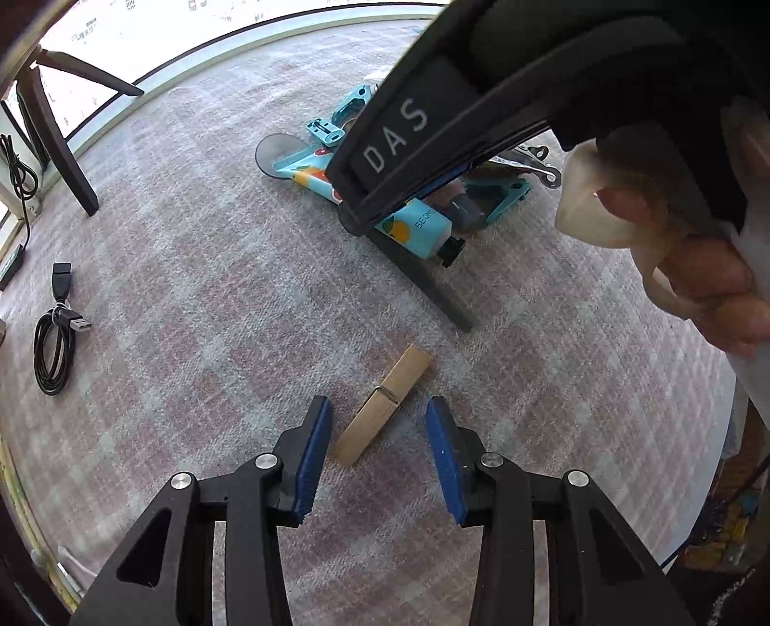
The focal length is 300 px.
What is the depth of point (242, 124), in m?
0.168
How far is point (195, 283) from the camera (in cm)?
13.3
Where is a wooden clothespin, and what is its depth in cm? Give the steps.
Position in the image: (389, 394)
Opposite edges: (339, 462), (421, 349)
Size in the image = sqrt((421 - 339)**2 + (462 - 349)**2) = 140 px
Actual size ~ 6.3 cm
Depth = focal length * actual size / size in the image = 300 * 6.3 / 140 = 13.5 cm
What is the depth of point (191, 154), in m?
0.157
